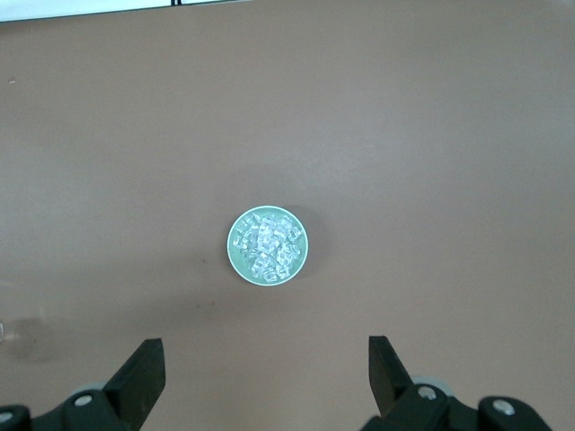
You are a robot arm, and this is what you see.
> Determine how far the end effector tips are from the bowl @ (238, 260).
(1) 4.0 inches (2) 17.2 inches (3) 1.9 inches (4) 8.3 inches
(2)
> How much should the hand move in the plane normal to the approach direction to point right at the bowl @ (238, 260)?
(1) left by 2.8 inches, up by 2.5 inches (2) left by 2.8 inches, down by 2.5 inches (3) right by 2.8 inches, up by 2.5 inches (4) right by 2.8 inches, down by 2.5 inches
(2)
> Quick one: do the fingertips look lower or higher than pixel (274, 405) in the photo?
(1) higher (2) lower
(1)
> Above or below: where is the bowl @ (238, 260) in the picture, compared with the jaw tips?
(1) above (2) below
(1)
